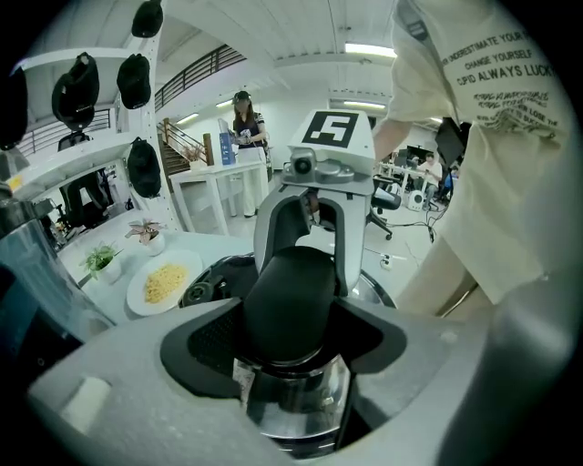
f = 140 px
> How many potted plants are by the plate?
There are two potted plants by the plate.
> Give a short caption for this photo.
Fisheye gripper view of a busy workspace
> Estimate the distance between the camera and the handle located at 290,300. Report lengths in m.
The handle located at 290,300 has a depth from the camera of 0.09 meters.
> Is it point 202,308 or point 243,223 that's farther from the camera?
In this photo, of point 202,308 and point 243,223, the more distant one is point 243,223.
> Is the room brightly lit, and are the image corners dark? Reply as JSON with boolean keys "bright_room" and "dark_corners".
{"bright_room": true, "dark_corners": true}
